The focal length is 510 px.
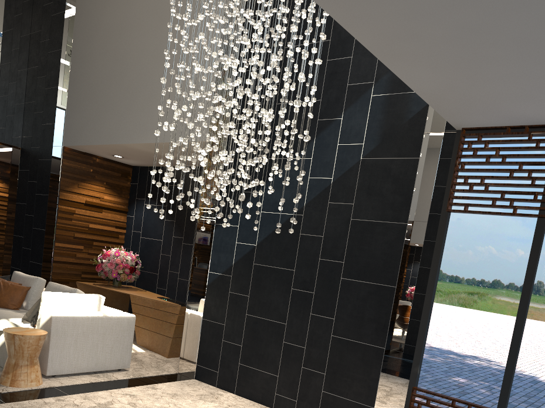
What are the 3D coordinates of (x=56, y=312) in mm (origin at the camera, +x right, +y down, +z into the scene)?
(-2244, 1097, 5114)

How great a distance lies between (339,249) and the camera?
486 cm

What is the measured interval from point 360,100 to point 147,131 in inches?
122

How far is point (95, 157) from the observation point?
8.65 meters

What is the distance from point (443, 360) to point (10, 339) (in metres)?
3.92

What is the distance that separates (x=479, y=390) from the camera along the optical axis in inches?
150

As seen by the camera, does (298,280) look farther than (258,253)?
No

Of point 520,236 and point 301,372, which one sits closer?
point 520,236

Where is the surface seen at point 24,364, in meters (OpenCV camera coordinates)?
(-2.36, 1.50, 4.58)

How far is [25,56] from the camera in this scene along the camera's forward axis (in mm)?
9210

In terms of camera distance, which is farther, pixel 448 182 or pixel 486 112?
pixel 448 182

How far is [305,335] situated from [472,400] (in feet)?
5.54

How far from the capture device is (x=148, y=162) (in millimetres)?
8524

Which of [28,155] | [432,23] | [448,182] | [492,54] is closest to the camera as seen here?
[432,23]

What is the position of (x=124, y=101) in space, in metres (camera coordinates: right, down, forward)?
(-2.02, -1.34, 7.37)

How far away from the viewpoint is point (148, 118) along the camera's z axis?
275 inches

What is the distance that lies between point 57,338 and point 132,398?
1.03 m

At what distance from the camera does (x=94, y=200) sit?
864cm

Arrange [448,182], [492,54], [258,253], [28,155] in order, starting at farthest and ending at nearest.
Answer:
[28,155], [258,253], [448,182], [492,54]

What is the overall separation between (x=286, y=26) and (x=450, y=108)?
2452 millimetres

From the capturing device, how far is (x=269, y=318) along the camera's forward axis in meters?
5.22

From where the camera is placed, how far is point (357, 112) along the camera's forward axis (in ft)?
16.5

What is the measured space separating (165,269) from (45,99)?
3.32m
